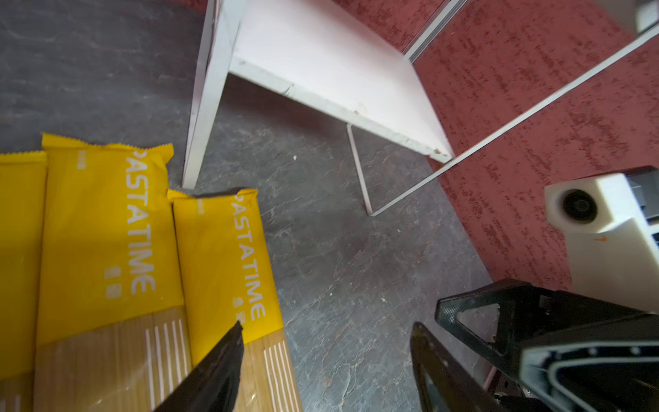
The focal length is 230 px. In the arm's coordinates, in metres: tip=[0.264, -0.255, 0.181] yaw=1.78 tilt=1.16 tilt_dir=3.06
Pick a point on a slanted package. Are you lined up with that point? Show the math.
Slanted package: at (113, 348)
Spot straight below the gripper: (225, 357)
Gap right in the image ≈ -0.081 m
Gap up in the image ≈ 0.002 m
Image right, in the arm's axes = (cos(yaw), sin(yaw)) = (cos(1.78), sin(1.78)) = (-0.208, 0.978)
Image up, in the arm's axes = (-sin(yaw), cos(yaw)) = (-0.978, -0.208)
Move = gap right · image right + gap up · image up = -0.081 · (-0.208, 0.978) + 0.002 · (-0.978, -0.208) = (0.015, -0.080) m
Target = tip + move = (0.264, -0.255) + (0.015, -0.080) = (0.279, -0.335) m
Length of the move = √(0.015² + (-0.080)²) = 0.081 m
Lined up (within 0.02 m)? 0.081 ≥ 0.02, so no
